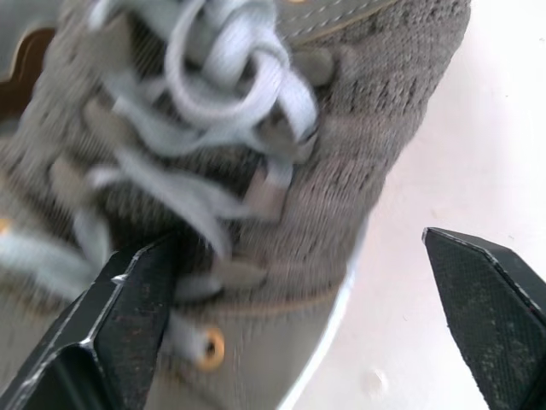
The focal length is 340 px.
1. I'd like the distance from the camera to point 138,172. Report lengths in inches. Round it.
3 inches.
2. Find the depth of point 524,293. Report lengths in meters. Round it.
Estimated at 0.06 meters.
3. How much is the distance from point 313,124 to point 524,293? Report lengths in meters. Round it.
My estimate is 0.06 meters.
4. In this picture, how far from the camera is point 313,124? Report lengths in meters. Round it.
That's 0.08 meters.
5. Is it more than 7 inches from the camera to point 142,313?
No.
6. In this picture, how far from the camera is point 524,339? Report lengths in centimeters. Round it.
6 centimeters.
